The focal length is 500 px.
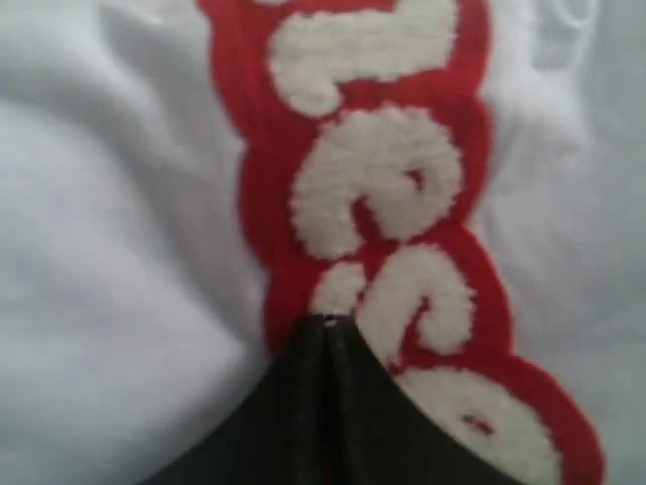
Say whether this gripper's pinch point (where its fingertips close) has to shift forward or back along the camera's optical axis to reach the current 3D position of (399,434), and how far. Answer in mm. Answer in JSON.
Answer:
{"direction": "back", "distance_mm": 50}

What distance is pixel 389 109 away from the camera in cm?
11.6

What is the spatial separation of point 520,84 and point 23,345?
5.09 inches

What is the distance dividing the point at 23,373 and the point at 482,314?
4.18 inches

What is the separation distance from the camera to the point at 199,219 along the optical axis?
11.1cm

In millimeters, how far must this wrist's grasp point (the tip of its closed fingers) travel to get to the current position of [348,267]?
21

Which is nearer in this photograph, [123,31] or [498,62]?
[123,31]

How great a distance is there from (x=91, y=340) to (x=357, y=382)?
5.6 centimetres

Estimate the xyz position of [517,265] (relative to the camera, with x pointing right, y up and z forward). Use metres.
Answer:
(0.053, -0.012, 0.136)

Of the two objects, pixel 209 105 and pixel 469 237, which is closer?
pixel 209 105

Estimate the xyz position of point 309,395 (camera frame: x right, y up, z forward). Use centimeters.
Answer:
(-0.2, -2.9, 8.3)

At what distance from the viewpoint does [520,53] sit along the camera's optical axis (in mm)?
133

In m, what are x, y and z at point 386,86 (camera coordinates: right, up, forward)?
(0.015, 0.031, 0.116)

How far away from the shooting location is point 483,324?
0.133 metres

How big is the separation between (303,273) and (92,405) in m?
0.051

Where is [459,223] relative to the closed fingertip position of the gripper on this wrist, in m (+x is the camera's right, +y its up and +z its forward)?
(0.035, 0.031, 0.013)

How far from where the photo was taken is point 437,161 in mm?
121

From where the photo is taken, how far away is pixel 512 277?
0.444 ft

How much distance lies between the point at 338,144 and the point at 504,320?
0.219ft

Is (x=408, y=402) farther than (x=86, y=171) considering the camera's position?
No

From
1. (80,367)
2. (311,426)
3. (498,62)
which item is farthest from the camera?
(498,62)

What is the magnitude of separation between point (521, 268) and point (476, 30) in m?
0.063

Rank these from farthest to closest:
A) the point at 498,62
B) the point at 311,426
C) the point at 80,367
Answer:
the point at 498,62 → the point at 80,367 → the point at 311,426

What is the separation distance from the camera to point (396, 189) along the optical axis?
0.120 metres

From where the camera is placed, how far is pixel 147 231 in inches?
4.27

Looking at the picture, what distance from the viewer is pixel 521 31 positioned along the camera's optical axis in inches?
5.26

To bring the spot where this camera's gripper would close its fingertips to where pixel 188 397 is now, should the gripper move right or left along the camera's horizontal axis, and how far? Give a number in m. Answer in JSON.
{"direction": "left", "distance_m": 0.031}
